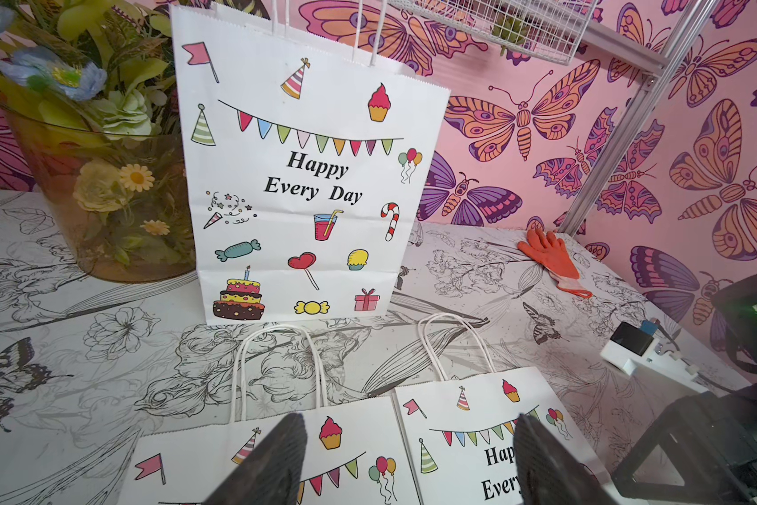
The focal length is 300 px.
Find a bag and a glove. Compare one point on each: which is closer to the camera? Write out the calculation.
Bag: pixel (309, 151), depth ≈ 25.6 cm
Glove: pixel (543, 247), depth ≈ 71.3 cm
Comparison: 25.6 < 71.3
Closer to the camera: bag
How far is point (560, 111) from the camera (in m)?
0.65
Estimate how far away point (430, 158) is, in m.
0.29
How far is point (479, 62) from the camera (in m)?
0.55
